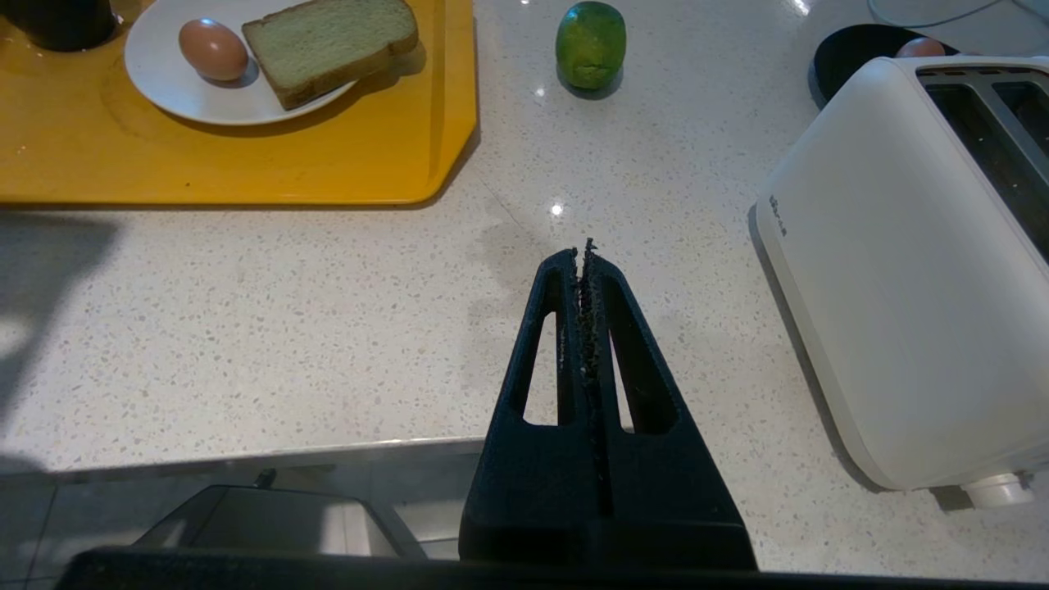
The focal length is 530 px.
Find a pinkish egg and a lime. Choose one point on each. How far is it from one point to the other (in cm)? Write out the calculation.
Pinkish egg: at (213, 49), depth ≈ 40.9 cm
Lime: at (589, 44), depth ≈ 44.1 cm
Offset in the image plane ≈ 29.8 cm
Depth offset = 44.1 - 40.9 = 3.2 cm
Straight-line distance = sqrt(offset in the image plane^2 + depth offset^2) = sqrt(29.8^2 + 3.2^2) = 30.0 cm
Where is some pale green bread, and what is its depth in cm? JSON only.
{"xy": [332, 44], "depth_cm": 43.0}
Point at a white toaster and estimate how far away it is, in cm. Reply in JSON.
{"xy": [910, 270], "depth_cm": 27.5}
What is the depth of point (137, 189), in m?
0.385
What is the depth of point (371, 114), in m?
0.443
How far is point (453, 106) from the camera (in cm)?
42.0
